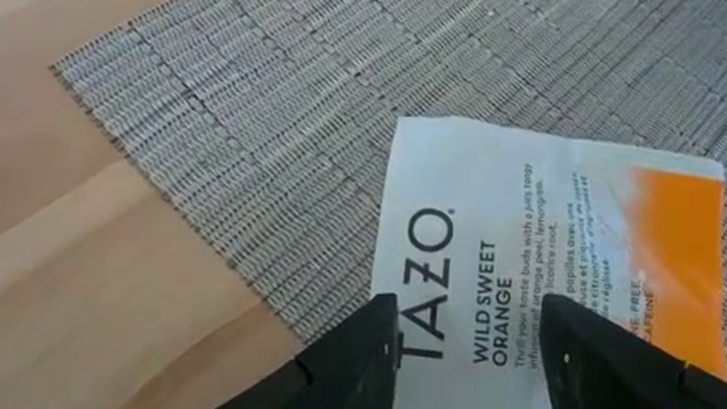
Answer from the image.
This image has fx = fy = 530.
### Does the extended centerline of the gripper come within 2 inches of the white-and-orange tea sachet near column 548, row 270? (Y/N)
Y

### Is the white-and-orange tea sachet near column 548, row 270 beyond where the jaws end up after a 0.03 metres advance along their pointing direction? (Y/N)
N

